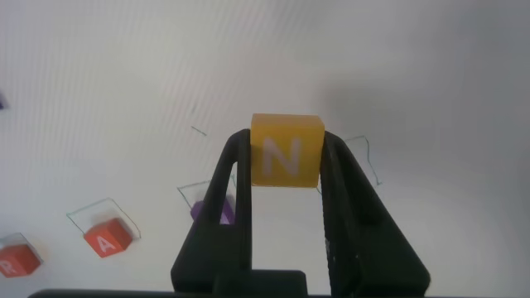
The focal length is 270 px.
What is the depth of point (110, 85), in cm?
20.0
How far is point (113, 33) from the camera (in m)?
0.184
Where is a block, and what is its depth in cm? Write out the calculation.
Location: (286, 135)
Edge pixels: (285, 185), (287, 115)
Size in the image = sqrt((287 - 285)^2 + (185 - 115)^2) = 70 px
Actual size ≈ 3.2 cm
Distance from the camera = focal length * actual size / size in the image = 270 * 3.2 / 70 = 12.3 cm
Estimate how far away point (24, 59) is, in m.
0.197
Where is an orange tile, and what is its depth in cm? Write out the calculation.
Location: (19, 260)
Edge pixels: (17, 245), (21, 276)
Size in the image = sqrt((21 - 17)^2 + (276 - 245)^2) = 31 px
Actual size ≈ 3.3 cm
Distance from the camera = focal length * actual size / size in the image = 270 * 3.3 / 31 = 28.7 cm
